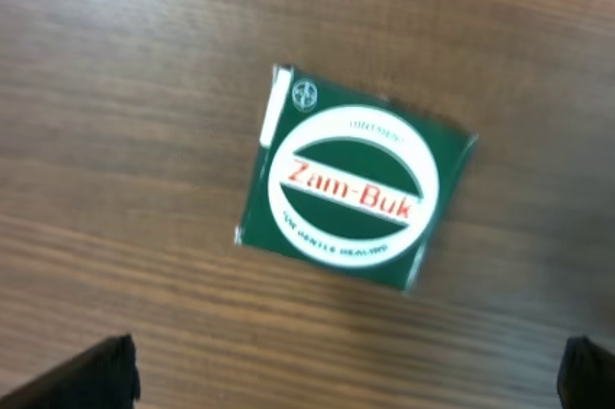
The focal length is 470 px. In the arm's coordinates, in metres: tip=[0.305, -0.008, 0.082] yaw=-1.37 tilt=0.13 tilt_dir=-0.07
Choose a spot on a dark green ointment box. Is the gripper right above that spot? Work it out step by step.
Dark green ointment box: pixel (361, 162)
Spot straight below the gripper: (342, 226)
Error right in the image ≈ 0.006 m
Error up in the image ≈ 0.023 m
Image right, in the arm's axes = (cos(yaw), sin(yaw)) = (cos(-1.37), sin(-1.37)) = (0.199, -0.980)
Image up, in the arm's axes = (-sin(yaw), cos(yaw)) = (0.980, 0.199)
Move = error right × image right + error up × image up = 0.006 × (0.199, -0.980) + 0.023 × (0.980, 0.199) = (0.024, -0.001) m
Goal = tip + move = (0.305, -0.008) + (0.024, -0.001) = (0.329, -0.009) m
Length of the move = √(0.024² + (-0.001)²) = 0.024 m
Lined up (within 0.02 m)? 0.024 ≥ 0.02, so no
